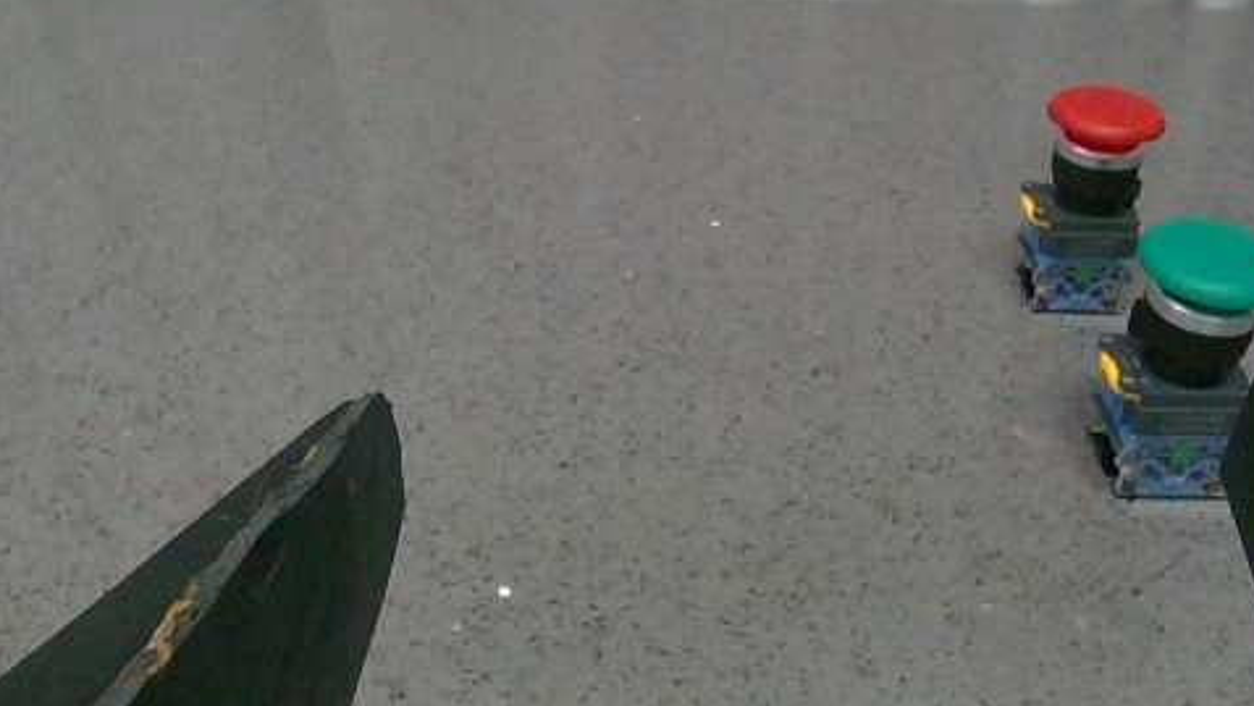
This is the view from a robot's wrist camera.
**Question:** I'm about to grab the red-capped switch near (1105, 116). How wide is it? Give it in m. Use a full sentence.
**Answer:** To fit around the red-capped switch near (1105, 116), the fingers should spread 0.036m.

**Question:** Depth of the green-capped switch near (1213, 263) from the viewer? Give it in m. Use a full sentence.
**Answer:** Seen from the camera, the green-capped switch near (1213, 263) lies at a depth of 0.268m.

